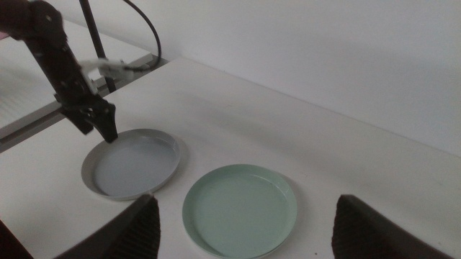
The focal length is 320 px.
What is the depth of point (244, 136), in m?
0.686
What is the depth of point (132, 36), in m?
1.105
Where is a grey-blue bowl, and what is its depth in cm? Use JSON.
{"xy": [133, 165], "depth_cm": 64.0}
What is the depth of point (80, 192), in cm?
59.3
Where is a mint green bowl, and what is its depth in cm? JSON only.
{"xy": [239, 209], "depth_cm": 53.9}
